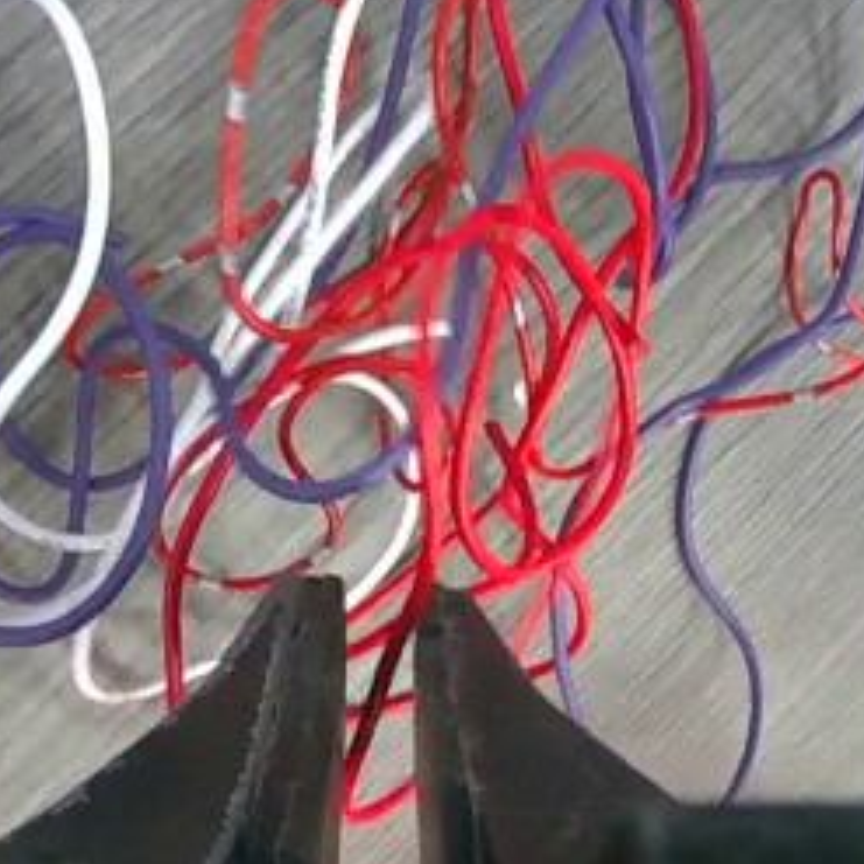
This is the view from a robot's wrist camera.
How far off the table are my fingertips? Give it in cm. 3.6
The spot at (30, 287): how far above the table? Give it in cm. 0.0
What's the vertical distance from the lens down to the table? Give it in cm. 15.4
